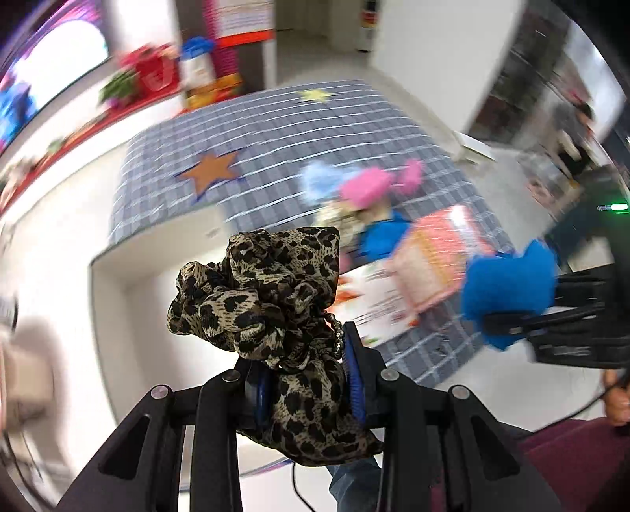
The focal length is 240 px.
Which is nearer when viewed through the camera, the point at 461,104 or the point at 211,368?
the point at 211,368

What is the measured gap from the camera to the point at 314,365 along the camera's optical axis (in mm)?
83

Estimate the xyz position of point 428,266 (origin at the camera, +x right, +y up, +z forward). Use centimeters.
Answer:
(13.1, 0.2, 24.3)

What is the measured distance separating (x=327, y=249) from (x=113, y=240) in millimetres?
424

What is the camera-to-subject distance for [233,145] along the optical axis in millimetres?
440

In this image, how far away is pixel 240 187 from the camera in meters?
0.394

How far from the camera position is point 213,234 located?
0.312 m

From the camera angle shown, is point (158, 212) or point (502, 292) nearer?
point (502, 292)

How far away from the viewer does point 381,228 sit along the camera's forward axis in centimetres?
34.3

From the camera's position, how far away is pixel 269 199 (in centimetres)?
38.6

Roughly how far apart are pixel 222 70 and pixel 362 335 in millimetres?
1919

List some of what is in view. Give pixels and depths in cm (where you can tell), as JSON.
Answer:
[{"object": "grey checked mat", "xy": [275, 133], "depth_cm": 46.0}, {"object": "leopard-print scrunchie", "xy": [264, 295]}, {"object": "blue scrunchie", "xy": [384, 236], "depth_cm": 34.3}]

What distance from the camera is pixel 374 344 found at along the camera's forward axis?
0.240 metres

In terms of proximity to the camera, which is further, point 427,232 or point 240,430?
point 427,232

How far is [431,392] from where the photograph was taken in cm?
7.0

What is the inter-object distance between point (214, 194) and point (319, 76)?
208.6 cm

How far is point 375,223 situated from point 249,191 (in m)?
0.216

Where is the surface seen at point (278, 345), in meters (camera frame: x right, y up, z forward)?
(-0.010, -0.025, 0.076)
